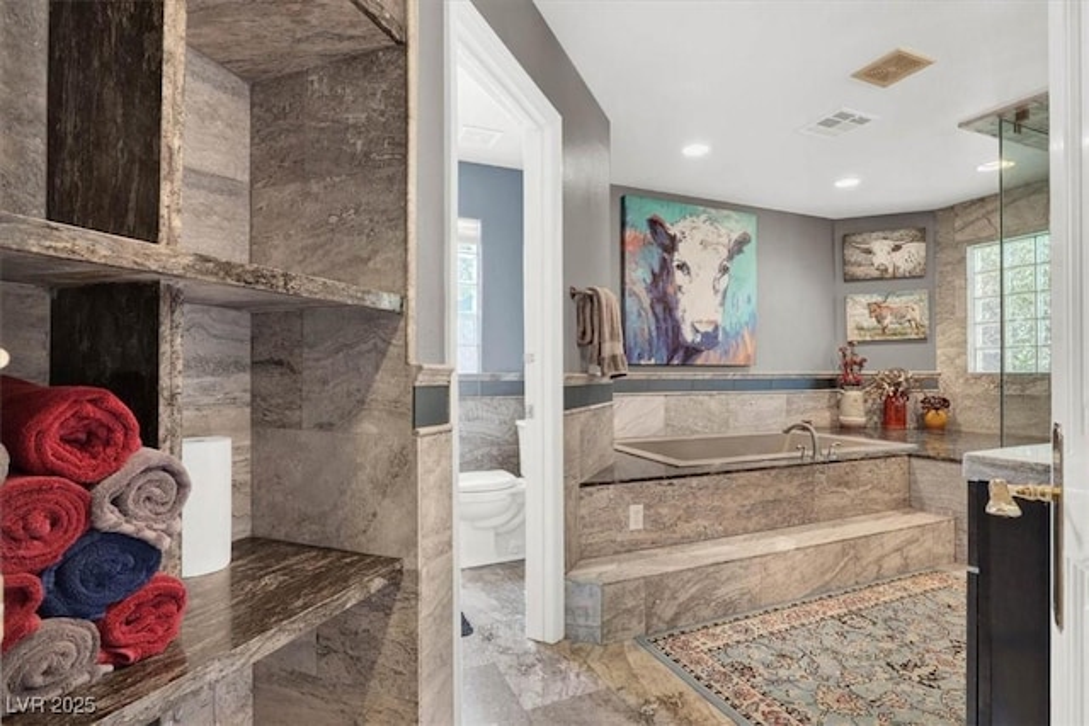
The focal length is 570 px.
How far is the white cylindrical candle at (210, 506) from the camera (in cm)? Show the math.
Endpoints: (207, 436), (207, 575)
True span ≈ 21.3 cm
Apparent span = 575 - 436 = 139 px
Depth = focal length · true span / apparent span = 570 · 21.3 / 139 = 87.3 cm
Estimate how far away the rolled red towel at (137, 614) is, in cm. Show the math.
Endpoints: (99, 659), (187, 594)
True span ≈ 11.3 cm
Apparent span = √((187 - 99)² + (659 - 594)²) = 109 px
Depth = focal length · true span / apparent span = 570 · 11.3 / 109 = 59.1 cm
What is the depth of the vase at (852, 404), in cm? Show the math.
Endpoints: (852, 388), (852, 427)
True span ≈ 33.9 cm
Apparent span = 427 - 388 = 39 px
Depth = focal length · true span / apparent span = 570 · 33.9 / 39 = 495.5 cm
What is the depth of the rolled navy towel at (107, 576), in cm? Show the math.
Endpoints: (45, 617), (140, 538)
True span ≈ 11.7 cm
Apparent span = √((140 - 45)² + (617 - 538)²) = 124 px
Depth = focal length · true span / apparent span = 570 · 11.7 / 124 = 53.8 cm
